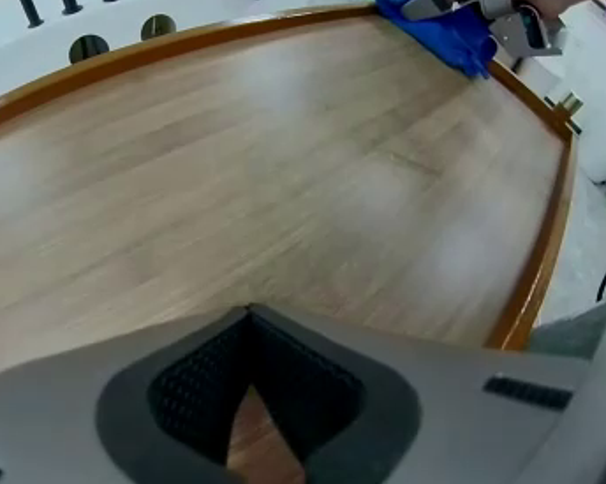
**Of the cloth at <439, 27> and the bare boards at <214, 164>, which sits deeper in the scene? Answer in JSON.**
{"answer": "cloth"}

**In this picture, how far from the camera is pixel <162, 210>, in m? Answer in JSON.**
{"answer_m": 0.121}

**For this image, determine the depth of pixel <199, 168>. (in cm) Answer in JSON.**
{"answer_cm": 13.5}

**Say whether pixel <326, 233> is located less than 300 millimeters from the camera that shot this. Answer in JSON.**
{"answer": true}

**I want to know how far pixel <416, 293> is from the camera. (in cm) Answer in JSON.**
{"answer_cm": 14.2}

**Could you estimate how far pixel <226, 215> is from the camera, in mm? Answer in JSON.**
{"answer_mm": 130}

